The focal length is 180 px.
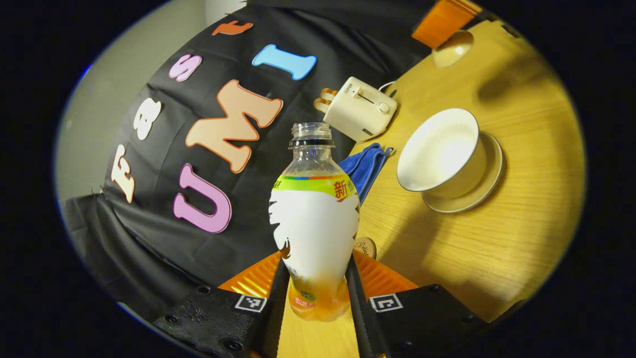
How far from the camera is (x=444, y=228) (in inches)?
5.02

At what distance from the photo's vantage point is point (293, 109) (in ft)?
2.198

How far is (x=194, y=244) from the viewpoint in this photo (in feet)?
1.865

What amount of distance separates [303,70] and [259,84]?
0.208 meters

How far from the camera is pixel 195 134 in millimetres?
580

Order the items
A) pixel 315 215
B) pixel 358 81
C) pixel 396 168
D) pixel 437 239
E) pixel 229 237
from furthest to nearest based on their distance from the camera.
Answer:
pixel 229 237 > pixel 358 81 > pixel 396 168 > pixel 437 239 > pixel 315 215

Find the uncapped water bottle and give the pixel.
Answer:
(314, 218)

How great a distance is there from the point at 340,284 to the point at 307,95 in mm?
747

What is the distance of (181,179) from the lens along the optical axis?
1.889 feet

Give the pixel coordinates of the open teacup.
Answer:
[442,153]

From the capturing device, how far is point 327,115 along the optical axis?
0.478 metres

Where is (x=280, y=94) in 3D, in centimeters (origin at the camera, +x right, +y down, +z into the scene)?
(-16.0, -40.4, 66.1)

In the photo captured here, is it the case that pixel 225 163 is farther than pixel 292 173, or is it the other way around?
pixel 225 163

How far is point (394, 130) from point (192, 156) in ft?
2.347

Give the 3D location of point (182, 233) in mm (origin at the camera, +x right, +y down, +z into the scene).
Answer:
(-571, 263, 564)

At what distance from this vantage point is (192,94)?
1.923 ft

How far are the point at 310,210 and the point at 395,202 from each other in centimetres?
17.3

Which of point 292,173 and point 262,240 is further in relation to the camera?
point 262,240

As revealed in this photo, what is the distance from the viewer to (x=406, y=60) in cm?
70.2
